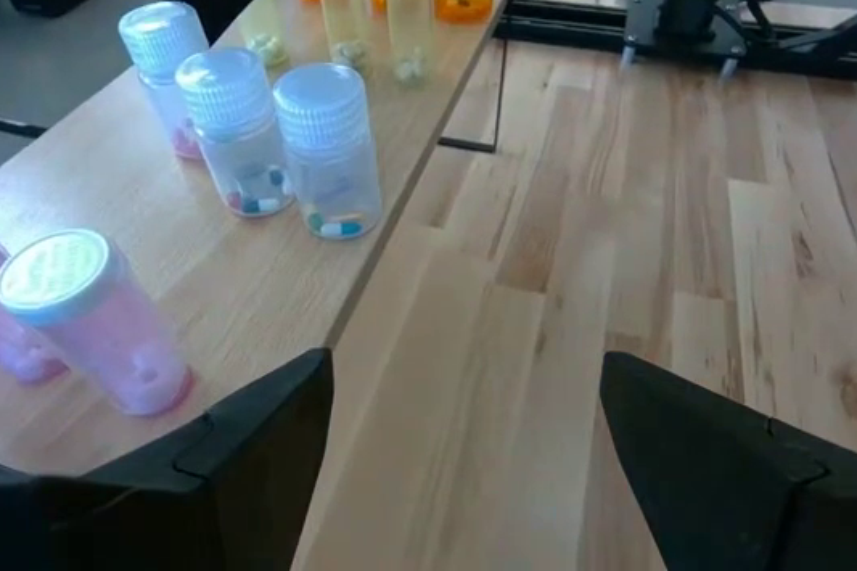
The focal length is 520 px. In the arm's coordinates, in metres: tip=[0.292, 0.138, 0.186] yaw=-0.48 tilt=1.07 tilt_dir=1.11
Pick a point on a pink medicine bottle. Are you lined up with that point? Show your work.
Pink medicine bottle: at (161, 29)
Going straight down, the gripper lands: below the picture
Offset right in the picture ~ -0.123 m
Offset up in the picture ~ 0.165 m
Picture right, in the arm's axes = (cos(yaw), sin(yaw)) = (cos(-0.48), sin(-0.48)) = (0.887, -0.462)
Picture up, in the arm's axes = (-sin(yaw), cos(yaw)) = (0.462, 0.887)
Move = offset right * picture right + offset up * picture up = -0.123 * (0.887, -0.462) + 0.165 * (0.462, 0.887) = (-0.033, 0.203) m
Target = tip + move = (0.292, 0.138) + (-0.033, 0.203) = (0.259, 0.341) m
Length of the move = sqrt((-0.033)**2 + 0.203**2) = 0.206 m
Lined up (within 0.02 m)? 0.206 >= 0.02, so no
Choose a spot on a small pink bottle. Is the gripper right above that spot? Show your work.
Small pink bottle: at (68, 290)
Going straight down, the gripper lands: below the picture
Offset right in the picture ~ -0.096 m
Offset up in the picture ~ 0.022 m
Picture right, in the arm's axes = (cos(yaw), sin(yaw)) = (cos(-0.48), sin(-0.48)) = (0.887, -0.462)
Picture up, in the arm's axes = (-sin(yaw), cos(yaw)) = (0.462, 0.887)
Move = offset right * picture right + offset up * picture up = -0.096 * (0.887, -0.462) + 0.022 * (0.462, 0.887) = (-0.075, 0.064) m
Target = tip + move = (0.292, 0.138) + (-0.075, 0.064) = (0.217, 0.202) m
Length of the move = sqrt((-0.075)**2 + 0.064**2) = 0.099 m
Lined up (within 0.02 m)? 0.099 >= 0.02, so no
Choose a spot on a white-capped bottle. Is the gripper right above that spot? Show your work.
White-capped bottle: at (222, 74)
Going straight down, the gripper lands: below the picture
Offset right in the picture ~ -0.086 m
Offset up in the picture ~ 0.123 m
Picture right, in the arm's axes = (cos(yaw), sin(yaw)) = (cos(-0.48), sin(-0.48)) = (0.887, -0.462)
Picture up, in the arm's axes = (-sin(yaw), cos(yaw)) = (0.462, 0.887)
Move = offset right * picture right + offset up * picture up = -0.086 * (0.887, -0.462) + 0.123 * (0.462, 0.887) = (-0.019, 0.149) m
Target = tip + move = (0.292, 0.138) + (-0.019, 0.149) = (0.273, 0.287) m
Length of the move = sqrt((-0.019)**2 + 0.149**2) = 0.150 m
Lined up (within 0.02 m)? 0.150 >= 0.02, so no
